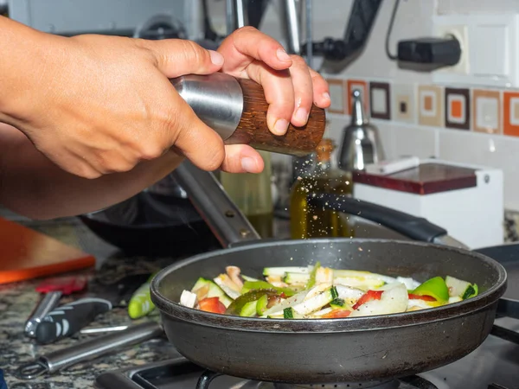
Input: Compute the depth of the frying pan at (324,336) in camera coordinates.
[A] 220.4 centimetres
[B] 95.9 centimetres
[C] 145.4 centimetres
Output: [B]
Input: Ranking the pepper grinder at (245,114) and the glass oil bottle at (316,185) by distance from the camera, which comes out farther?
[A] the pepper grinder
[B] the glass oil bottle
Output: [B]
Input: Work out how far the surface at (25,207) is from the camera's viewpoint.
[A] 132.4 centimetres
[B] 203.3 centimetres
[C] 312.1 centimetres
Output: [A]
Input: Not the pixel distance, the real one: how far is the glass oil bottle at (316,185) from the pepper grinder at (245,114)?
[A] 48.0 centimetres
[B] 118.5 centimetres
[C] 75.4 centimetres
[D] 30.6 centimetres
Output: [A]
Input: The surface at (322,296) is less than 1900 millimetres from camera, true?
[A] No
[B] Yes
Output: [B]
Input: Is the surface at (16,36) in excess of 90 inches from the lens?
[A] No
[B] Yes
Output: [A]
